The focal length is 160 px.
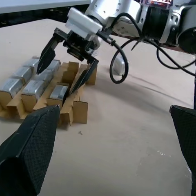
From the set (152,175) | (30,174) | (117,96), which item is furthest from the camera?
(117,96)

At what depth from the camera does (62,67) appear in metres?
0.368

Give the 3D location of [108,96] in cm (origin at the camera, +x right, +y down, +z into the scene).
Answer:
(2.3, -0.3, 35.9)

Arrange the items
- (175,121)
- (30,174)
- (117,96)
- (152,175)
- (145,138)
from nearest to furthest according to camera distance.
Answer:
(30,174)
(175,121)
(152,175)
(145,138)
(117,96)

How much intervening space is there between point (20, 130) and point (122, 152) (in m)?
0.206

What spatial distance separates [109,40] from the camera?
254mm

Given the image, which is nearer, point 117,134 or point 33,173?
point 33,173

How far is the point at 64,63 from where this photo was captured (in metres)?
0.387

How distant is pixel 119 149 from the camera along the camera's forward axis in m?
0.251

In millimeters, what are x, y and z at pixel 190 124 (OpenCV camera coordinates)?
(46, 13, 79)

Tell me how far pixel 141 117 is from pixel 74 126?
5.17 inches

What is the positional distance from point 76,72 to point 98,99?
79mm

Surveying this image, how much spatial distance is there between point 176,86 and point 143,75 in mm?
94

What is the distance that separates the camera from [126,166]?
0.756 feet

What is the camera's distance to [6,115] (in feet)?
0.922

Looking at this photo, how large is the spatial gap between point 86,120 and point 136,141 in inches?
3.61

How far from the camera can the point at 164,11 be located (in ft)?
0.949

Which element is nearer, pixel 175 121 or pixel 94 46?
pixel 175 121

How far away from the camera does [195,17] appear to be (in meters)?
0.270

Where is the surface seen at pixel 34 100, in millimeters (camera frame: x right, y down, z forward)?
(-106, 4, 269)

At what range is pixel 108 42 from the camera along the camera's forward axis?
0.255 metres

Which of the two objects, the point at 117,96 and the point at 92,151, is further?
the point at 117,96

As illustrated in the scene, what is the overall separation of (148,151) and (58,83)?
0.199 m
